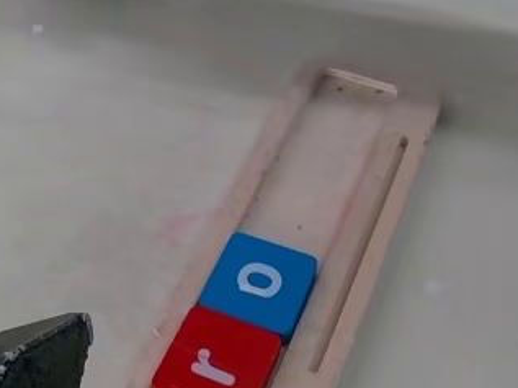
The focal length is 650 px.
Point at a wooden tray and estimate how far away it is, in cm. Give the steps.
Position in the image: (324, 184)
Opposite edges: (206, 227), (369, 294)
Size in the image = √((369 − 206)² + (294 − 227)²) = 176 px
Actual size ≈ 6.3 cm
Distance = focal length × actual size ÷ size in the image = 650 × 6.3 ÷ 176 = 23.3 cm
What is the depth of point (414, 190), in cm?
24.5
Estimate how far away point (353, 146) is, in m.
0.256
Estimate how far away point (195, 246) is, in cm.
23.3
